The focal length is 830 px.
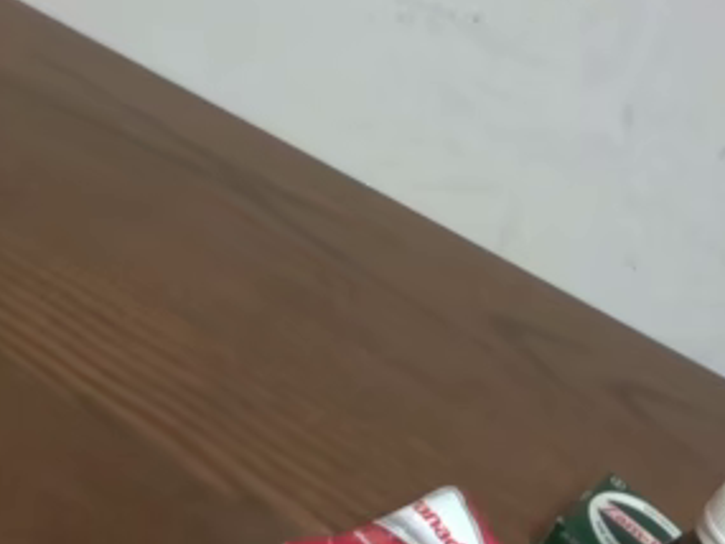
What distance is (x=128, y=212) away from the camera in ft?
1.613

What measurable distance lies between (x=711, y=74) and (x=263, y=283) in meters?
0.318

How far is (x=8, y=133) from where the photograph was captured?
519mm

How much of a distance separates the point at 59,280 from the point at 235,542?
17.2 centimetres

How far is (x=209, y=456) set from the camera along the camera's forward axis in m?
0.344

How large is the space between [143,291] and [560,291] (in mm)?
330

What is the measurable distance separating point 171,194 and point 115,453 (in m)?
0.237

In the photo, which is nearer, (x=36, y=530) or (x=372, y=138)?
(x=36, y=530)

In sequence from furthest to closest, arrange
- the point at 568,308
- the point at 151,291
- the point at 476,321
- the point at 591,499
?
the point at 568,308, the point at 476,321, the point at 151,291, the point at 591,499

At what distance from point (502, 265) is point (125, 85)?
0.323 m

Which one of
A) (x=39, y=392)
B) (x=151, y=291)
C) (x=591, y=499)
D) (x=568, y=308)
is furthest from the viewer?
(x=568, y=308)

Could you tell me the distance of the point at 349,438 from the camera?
38.8cm

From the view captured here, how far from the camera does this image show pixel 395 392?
433mm

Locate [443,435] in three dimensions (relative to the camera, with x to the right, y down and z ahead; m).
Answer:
(0.041, 0.084, 0.418)

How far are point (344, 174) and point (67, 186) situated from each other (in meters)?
0.236

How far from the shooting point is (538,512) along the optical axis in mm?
393

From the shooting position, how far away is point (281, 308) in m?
0.463

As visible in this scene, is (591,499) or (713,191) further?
(713,191)

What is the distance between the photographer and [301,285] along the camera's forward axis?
1.606ft

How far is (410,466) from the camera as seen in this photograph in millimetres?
386

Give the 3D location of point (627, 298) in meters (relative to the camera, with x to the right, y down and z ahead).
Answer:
(0.196, 0.020, 0.609)

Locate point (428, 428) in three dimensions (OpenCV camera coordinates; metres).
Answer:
(0.034, 0.080, 0.416)
